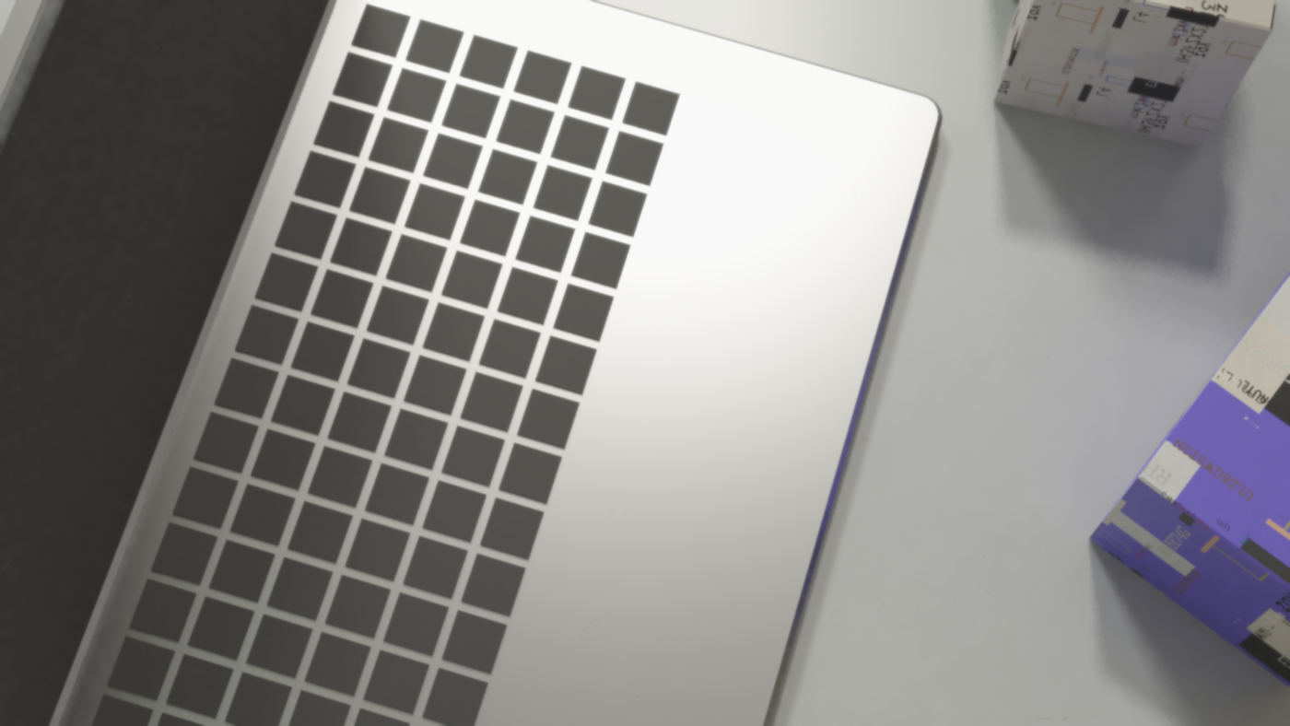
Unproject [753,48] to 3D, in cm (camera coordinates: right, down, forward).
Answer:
(3.7, -10.6, 82.3)

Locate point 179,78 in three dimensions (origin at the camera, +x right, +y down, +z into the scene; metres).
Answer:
(-0.135, -0.082, 0.705)

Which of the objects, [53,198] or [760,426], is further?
[760,426]

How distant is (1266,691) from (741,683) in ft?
0.55

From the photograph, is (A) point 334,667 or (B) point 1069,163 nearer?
(A) point 334,667

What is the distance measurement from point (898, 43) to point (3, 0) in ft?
1.01

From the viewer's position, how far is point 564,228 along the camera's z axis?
79.8 cm

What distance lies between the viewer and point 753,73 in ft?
2.69

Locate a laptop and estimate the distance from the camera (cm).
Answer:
(426, 358), 78.2 cm

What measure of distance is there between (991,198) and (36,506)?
33.3 centimetres

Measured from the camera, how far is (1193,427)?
2.367 feet

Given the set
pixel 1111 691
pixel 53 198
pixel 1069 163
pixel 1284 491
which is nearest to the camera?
pixel 53 198

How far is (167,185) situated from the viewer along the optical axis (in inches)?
28.20

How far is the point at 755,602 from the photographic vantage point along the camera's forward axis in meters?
0.76

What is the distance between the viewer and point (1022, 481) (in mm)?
789

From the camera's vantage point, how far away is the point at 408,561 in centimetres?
76.1

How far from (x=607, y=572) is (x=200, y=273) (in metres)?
0.16

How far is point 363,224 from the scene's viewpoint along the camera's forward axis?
2.612 ft
